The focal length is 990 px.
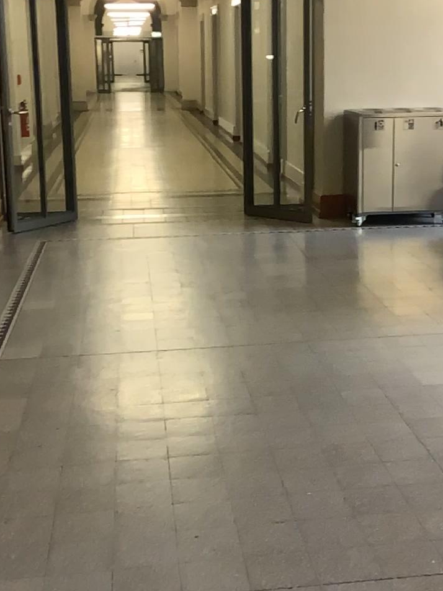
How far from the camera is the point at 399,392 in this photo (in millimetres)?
4448

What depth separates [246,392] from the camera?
452 centimetres

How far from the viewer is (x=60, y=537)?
10.7 ft

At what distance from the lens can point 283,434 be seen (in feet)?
13.3

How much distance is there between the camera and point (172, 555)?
123 inches

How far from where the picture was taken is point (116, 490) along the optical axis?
358cm

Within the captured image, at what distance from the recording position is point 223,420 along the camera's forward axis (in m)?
4.21

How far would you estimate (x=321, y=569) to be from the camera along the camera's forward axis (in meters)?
3.01
